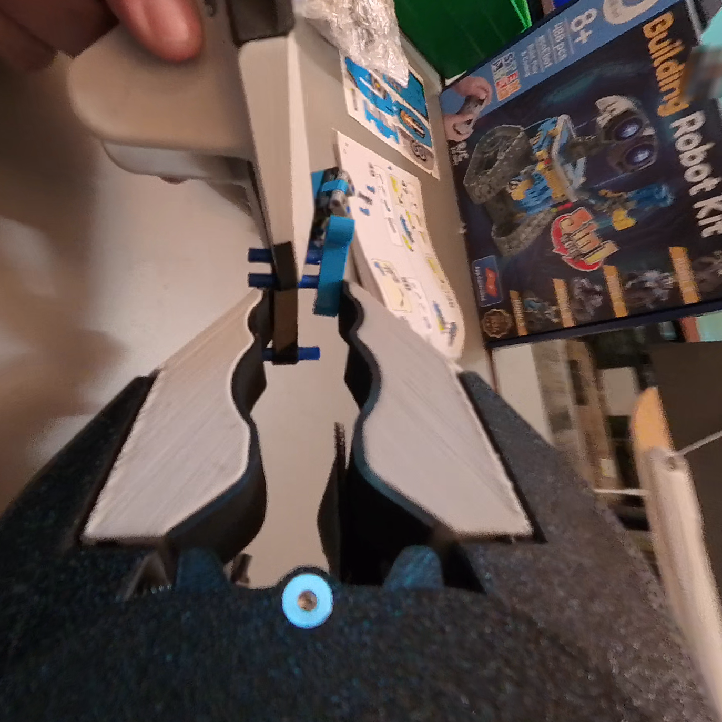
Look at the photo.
Camera distance of the black beam at (x=284, y=306)? Answer in millimeters. Format: JSON
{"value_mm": 134}
Camera distance of the spot at (x=601, y=134)? Answer in millimeters. Format: JSON
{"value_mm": 405}
Camera distance of the spot at (x=240, y=495)? Answer in millimeters. Format: JSON
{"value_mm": 69}
Camera distance of the spot at (x=43, y=299)? Answer in millimeters. Format: JSON
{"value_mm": 139}
Camera distance of the spot at (x=506, y=314)? Answer in millimeters. Format: JSON
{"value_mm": 469}
